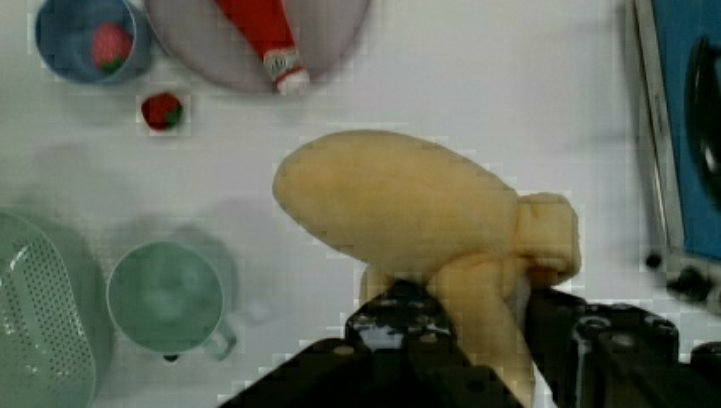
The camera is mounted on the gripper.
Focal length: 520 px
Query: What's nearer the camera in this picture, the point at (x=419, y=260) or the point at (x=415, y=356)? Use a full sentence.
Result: Between the point at (x=415, y=356) and the point at (x=419, y=260), the nearer to the camera turns out to be the point at (x=415, y=356).
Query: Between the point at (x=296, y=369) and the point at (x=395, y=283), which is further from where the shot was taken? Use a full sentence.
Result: Comparing the point at (x=395, y=283) with the point at (x=296, y=369), the object at greater depth is the point at (x=395, y=283).
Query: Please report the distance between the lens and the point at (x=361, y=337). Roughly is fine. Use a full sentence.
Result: The point at (x=361, y=337) is at a depth of 12 cm.
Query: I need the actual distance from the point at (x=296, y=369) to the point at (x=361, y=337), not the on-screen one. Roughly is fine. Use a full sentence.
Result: Measured point to point, the point at (x=296, y=369) and the point at (x=361, y=337) are 2 cm apart.
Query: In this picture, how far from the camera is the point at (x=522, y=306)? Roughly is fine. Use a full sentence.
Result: Looking through the camera, the point at (x=522, y=306) is about 15 cm away.
